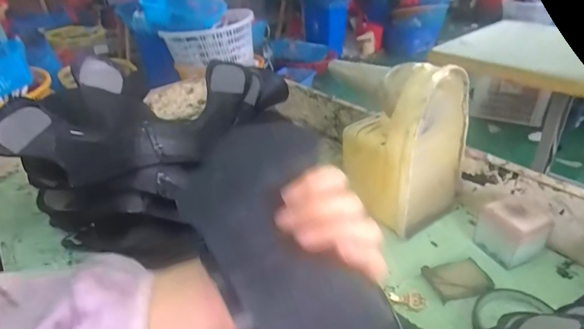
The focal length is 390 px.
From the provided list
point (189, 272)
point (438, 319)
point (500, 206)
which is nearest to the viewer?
point (189, 272)

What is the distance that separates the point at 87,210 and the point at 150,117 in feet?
0.437

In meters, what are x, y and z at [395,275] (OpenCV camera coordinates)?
(0.117, 0.126, 0.446)

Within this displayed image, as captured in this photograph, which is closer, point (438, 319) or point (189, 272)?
point (189, 272)

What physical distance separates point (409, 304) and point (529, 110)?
2504 mm

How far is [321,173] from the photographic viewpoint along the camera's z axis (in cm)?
24.6

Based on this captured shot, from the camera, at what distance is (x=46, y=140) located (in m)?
0.446

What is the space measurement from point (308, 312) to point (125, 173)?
0.321 metres

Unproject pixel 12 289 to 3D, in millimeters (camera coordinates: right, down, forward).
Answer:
(-172, 77, 242)

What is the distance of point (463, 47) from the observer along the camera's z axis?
4.473 feet

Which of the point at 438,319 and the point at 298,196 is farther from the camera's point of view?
the point at 438,319

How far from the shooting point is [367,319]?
0.744 feet

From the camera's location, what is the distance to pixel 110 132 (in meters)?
0.482

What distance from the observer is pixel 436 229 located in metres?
0.515

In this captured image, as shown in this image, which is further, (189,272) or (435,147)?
(435,147)

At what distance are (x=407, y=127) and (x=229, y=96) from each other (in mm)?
222

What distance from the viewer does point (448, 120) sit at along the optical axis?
0.462 meters

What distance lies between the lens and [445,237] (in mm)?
502

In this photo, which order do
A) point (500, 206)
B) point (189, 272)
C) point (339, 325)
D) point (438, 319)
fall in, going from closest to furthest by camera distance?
point (339, 325), point (189, 272), point (438, 319), point (500, 206)

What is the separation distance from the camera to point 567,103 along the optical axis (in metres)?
1.319

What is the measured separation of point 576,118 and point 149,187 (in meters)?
2.434

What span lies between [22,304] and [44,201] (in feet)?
0.980

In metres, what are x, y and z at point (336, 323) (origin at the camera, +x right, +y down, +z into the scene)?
(0.025, 0.090, 0.221)
